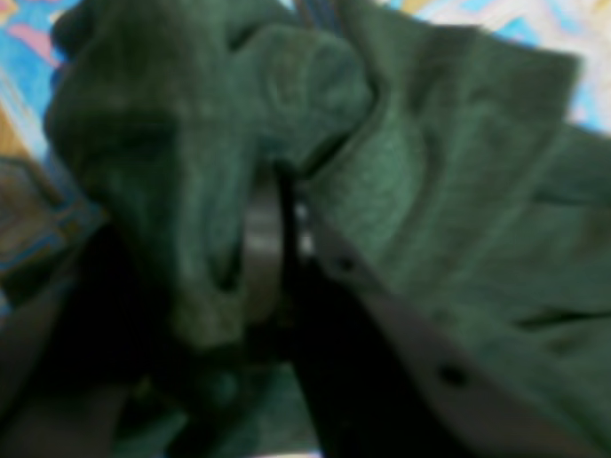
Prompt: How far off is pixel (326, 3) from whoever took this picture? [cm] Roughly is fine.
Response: It's 16 centimetres away.

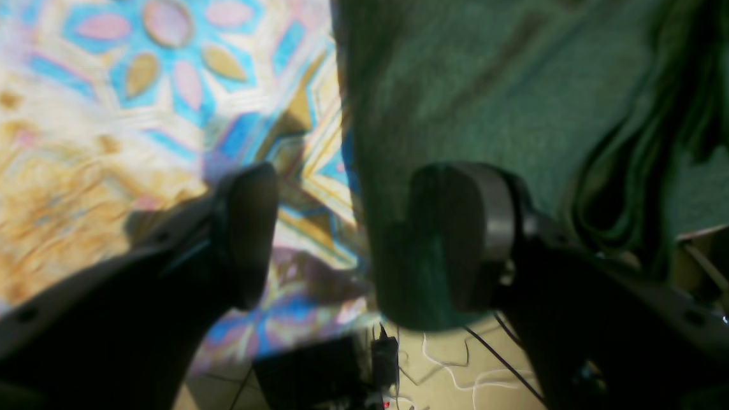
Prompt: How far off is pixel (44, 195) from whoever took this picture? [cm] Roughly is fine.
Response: It's 14 centimetres away.

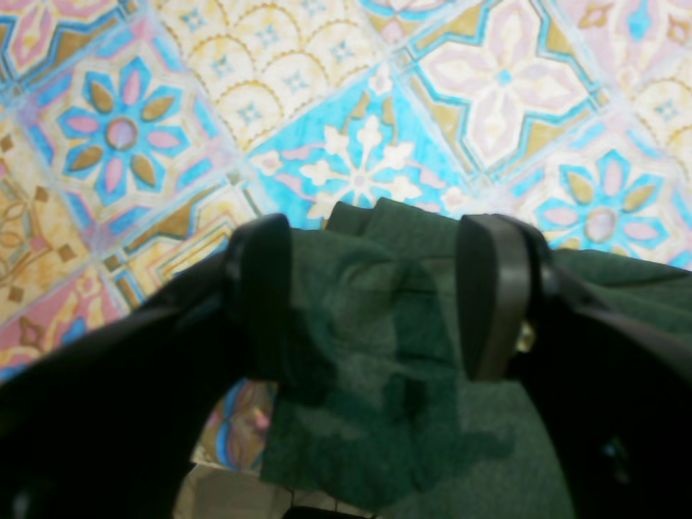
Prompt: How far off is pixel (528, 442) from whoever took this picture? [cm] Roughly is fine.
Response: It's 17 centimetres away.

